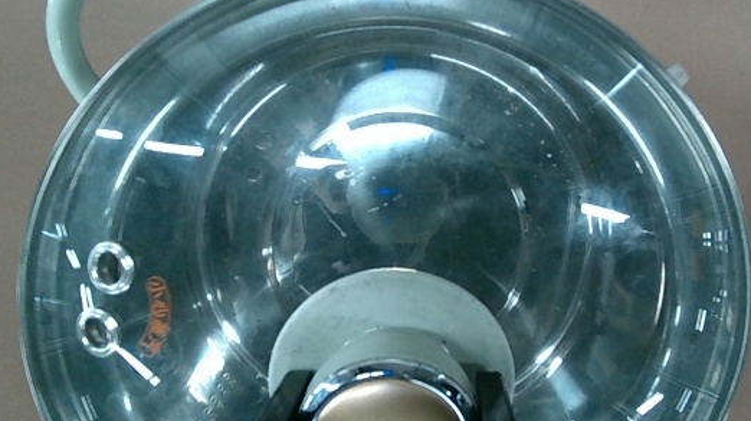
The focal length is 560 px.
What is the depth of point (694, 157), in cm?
18.3
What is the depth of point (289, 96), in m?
0.195
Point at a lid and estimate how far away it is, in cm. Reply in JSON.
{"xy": [357, 114], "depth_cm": 20.3}
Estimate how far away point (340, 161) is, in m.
0.209
